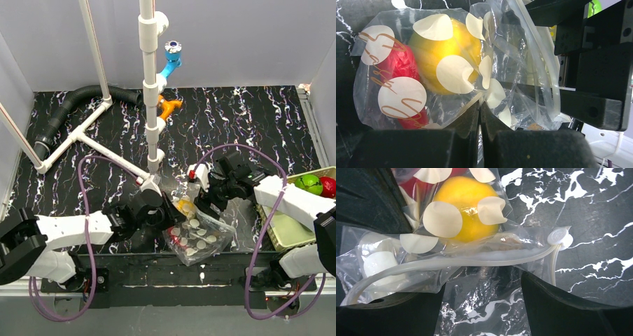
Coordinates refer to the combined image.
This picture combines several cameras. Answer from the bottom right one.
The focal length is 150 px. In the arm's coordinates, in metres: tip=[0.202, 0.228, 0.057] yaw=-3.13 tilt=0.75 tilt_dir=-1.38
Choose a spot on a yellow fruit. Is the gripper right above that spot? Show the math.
Yellow fruit: at (466, 195)
Going straight down, the gripper lands at: (488, 263)
Offset right in the image ~ -0.008 m
Offset up in the image ~ 0.067 m
Image right, in the arm's axes = (cos(yaw), sin(yaw)) = (cos(-3.13), sin(-3.13)) = (-1.000, -0.012)
Image up, in the arm's axes = (-sin(yaw), cos(yaw)) = (0.012, -1.000)
Move = offset right * image right + offset up * image up = -0.008 * (-1.000, -0.012) + 0.067 * (0.012, -1.000) = (0.009, -0.067) m
Target = tip + move = (0.202, 0.228) + (0.009, -0.067) = (0.211, 0.161) m
Length of the move = sqrt(0.009**2 + (-0.067)**2) = 0.068 m
Lined up (within 0.02 m)? 0.068 >= 0.02, so no
